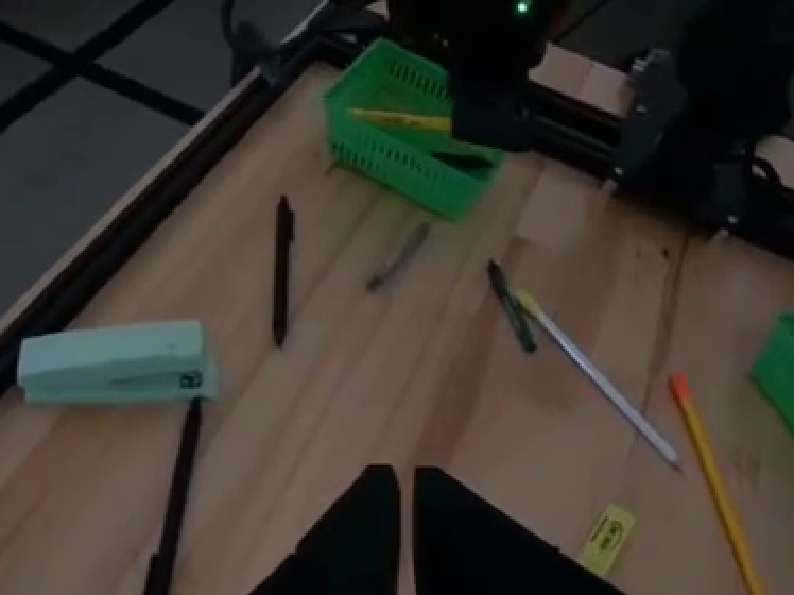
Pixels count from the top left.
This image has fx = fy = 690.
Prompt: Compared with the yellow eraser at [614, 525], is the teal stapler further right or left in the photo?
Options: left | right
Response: left

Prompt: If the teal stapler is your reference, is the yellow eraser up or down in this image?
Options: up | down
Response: down

